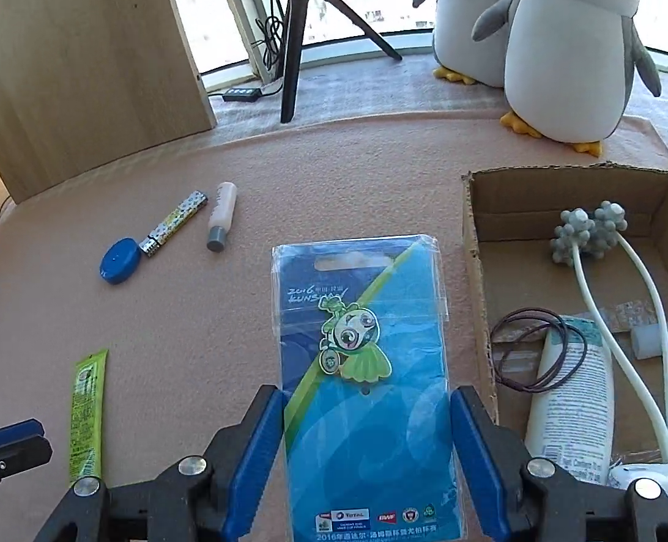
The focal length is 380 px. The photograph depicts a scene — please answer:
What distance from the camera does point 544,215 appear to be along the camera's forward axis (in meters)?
0.225

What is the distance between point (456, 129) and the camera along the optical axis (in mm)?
341

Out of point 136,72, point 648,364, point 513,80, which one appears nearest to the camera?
point 648,364

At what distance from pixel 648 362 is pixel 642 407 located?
3.1 centimetres

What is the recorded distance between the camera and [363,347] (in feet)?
0.402

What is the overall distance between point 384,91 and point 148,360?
0.385 meters

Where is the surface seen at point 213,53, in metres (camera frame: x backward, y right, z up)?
(-0.525, -0.204, 0.359)

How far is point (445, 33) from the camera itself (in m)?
0.364

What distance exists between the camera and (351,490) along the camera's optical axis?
0.106 m

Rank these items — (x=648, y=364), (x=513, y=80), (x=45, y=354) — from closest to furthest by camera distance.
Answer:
(x=648, y=364) < (x=513, y=80) < (x=45, y=354)

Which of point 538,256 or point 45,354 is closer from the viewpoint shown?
point 538,256

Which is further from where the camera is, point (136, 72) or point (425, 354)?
point (136, 72)

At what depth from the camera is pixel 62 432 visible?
0.249 metres

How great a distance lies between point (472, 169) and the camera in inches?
11.92

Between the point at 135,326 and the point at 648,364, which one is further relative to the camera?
the point at 135,326

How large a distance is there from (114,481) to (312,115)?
41.7 cm

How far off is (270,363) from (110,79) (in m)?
0.464

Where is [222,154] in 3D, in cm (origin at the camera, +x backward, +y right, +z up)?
(-41.3, -13.1, 13.6)

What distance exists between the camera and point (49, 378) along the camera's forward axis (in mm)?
289

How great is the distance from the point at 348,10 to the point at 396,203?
0.285 metres

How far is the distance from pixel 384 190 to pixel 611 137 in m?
0.251

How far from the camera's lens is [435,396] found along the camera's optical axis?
11.5cm

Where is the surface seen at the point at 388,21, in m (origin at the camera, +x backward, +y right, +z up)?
(-0.466, 0.071, 0.371)
